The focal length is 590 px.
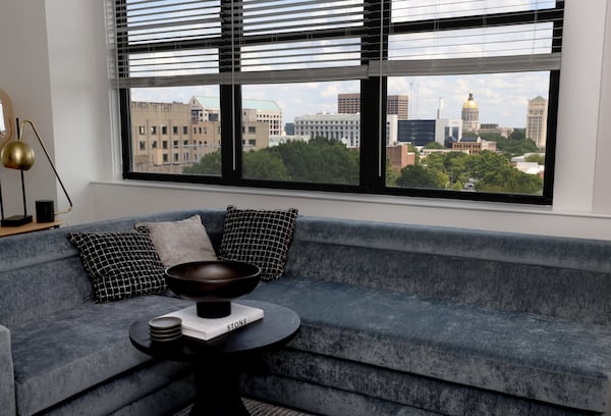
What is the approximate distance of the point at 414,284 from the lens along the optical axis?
286 cm

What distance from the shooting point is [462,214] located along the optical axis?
3.15m

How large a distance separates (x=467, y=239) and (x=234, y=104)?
1.93 m

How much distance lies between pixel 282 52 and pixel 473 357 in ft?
7.76

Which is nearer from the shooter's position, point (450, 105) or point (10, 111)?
point (450, 105)

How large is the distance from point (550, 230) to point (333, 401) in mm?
1395

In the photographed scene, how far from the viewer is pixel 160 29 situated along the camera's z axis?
14.1 feet

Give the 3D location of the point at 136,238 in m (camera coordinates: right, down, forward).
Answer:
(-0.84, 0.15, 2.94)

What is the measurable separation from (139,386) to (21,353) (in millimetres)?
449

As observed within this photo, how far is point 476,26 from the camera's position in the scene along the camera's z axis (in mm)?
3115

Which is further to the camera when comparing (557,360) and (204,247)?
(204,247)

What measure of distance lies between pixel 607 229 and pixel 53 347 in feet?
8.09

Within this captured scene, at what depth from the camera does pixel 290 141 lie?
3.84 metres

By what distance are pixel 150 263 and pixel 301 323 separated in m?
0.88

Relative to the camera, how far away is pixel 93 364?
2.11 m

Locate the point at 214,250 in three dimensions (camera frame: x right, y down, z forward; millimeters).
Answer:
(-517, 240, 3346)

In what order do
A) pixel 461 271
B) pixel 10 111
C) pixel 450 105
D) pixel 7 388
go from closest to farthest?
pixel 7 388 → pixel 461 271 → pixel 450 105 → pixel 10 111

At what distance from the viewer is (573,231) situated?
2.87m

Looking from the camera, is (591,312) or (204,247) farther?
(204,247)

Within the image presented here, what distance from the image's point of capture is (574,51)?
2852 millimetres

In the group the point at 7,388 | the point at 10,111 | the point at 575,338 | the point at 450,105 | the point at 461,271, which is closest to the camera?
the point at 7,388

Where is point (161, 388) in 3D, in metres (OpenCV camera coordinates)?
(-0.59, 0.74, 2.41)

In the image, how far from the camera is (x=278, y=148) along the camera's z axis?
3.89 metres
